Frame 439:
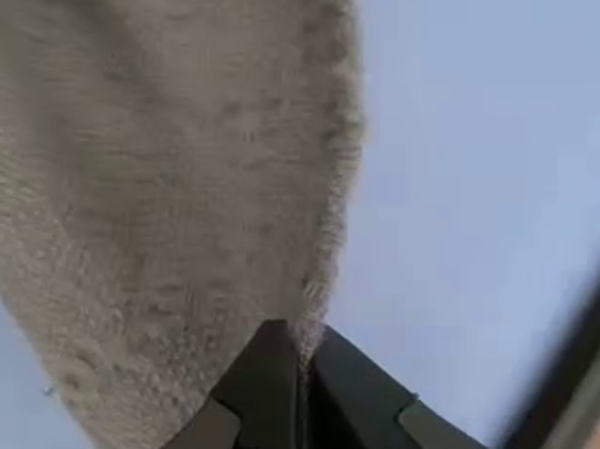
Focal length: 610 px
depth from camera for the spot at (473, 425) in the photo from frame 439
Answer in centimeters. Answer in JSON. {"answer_cm": 24.0}
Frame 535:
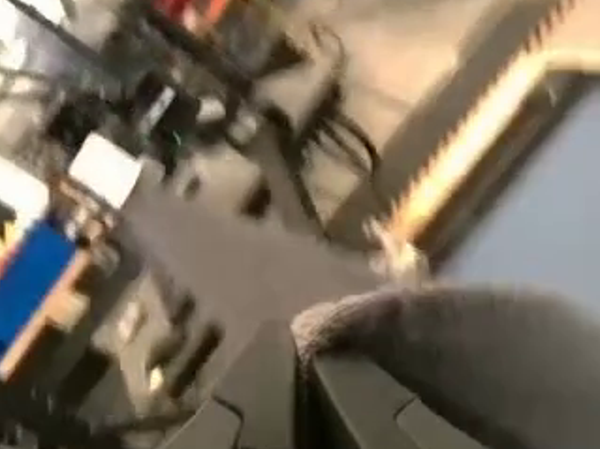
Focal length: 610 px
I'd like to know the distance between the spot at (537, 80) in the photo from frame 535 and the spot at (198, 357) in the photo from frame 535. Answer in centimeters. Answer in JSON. {"answer_cm": 65.4}
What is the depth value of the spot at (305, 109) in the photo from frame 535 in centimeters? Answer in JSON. {"answer_cm": 113.6}
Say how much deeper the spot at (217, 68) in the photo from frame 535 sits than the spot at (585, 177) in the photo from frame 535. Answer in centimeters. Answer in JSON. {"answer_cm": 67.7}
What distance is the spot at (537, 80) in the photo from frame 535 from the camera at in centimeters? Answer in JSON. {"answer_cm": 88.5}
